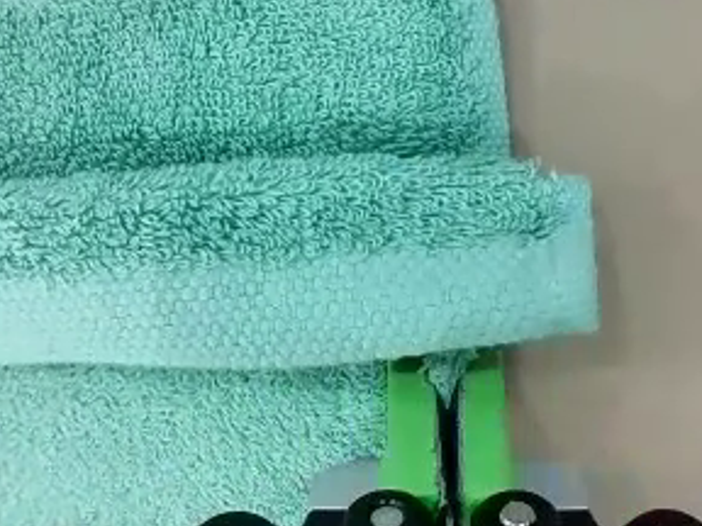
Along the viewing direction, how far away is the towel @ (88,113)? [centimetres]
Approx. 15.5 cm.
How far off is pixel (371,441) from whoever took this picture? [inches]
Approx. 5.8 in.
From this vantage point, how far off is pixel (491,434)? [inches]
Approx. 4.8 in.
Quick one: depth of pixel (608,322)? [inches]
Approx. 6.0 in.
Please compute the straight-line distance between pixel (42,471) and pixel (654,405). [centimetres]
Approx. 12.4 cm.
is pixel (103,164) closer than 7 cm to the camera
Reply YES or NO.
NO.
